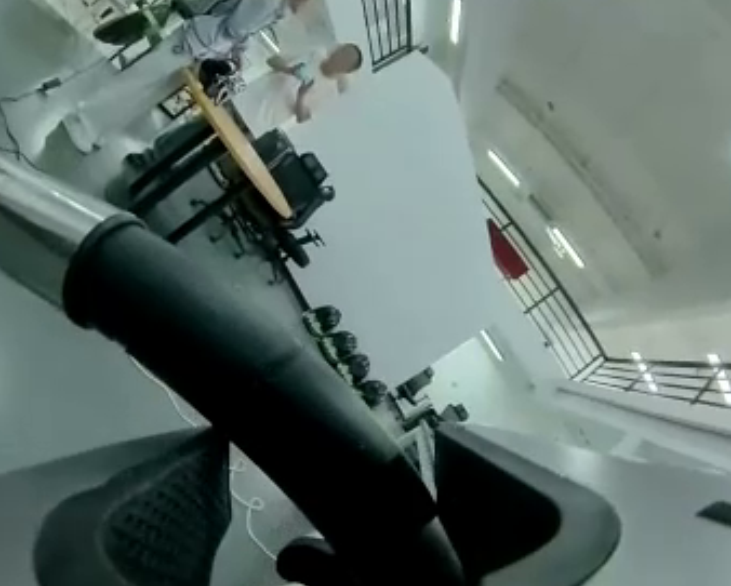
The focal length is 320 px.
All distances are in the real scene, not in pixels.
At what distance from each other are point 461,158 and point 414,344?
8.601 ft

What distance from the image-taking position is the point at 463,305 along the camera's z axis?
4.20 meters

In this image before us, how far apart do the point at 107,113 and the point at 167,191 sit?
552 mm

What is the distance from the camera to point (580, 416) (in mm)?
3909

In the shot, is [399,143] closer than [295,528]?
No

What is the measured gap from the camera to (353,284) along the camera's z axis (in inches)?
163.09

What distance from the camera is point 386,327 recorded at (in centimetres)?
414.0

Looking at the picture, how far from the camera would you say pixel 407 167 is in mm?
4242

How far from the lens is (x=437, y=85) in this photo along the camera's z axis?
4.36m

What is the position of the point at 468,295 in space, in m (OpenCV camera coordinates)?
(1.339, 0.036, 4.208)

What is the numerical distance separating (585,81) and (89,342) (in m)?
6.68

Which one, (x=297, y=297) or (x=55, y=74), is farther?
(x=297, y=297)

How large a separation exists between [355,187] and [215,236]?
2182mm

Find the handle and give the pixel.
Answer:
[247,360]

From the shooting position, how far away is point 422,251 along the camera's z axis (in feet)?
13.76

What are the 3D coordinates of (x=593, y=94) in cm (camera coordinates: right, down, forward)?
(380.2, -314.9, 425.6)

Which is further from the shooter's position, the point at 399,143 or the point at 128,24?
the point at 399,143

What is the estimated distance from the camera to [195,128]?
1654mm
